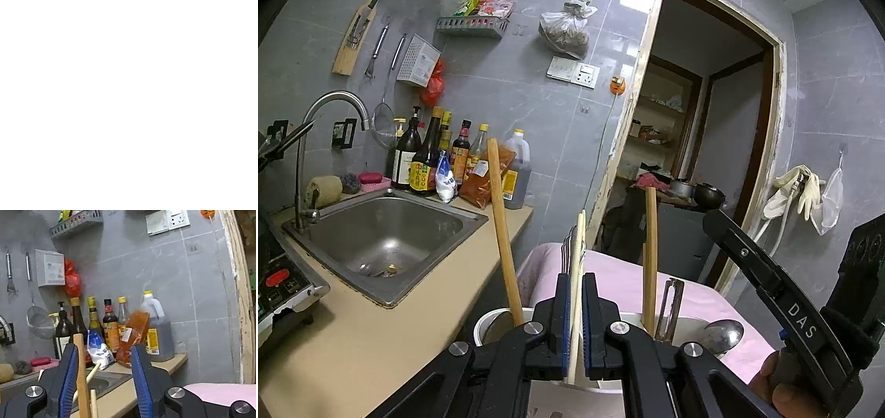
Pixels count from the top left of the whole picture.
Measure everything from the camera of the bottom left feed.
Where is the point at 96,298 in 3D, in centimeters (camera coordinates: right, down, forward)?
(-14.4, -7.3, 100.3)

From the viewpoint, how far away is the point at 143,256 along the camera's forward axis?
0.848 metres

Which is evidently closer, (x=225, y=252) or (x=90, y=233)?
(x=225, y=252)

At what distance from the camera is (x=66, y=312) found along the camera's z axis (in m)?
0.869

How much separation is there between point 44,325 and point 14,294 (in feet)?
0.606

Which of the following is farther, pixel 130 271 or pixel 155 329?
pixel 130 271

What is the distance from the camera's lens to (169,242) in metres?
0.784

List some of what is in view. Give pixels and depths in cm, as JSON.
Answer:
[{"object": "wooden handle", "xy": [86, 412], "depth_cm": 15.0}]

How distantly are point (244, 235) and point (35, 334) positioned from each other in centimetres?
180.5

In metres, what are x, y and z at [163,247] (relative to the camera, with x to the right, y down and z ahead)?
(0.135, -0.244, 0.800)

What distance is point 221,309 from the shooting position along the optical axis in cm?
72.0

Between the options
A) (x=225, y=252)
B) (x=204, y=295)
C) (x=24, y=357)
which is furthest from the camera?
(x=24, y=357)

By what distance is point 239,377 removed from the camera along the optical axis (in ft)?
2.323

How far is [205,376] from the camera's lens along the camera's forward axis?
2.537 ft

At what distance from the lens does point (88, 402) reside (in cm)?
15.3

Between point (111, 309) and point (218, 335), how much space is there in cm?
43.8

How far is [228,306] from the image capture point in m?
0.707

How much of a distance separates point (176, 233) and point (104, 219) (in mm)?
351
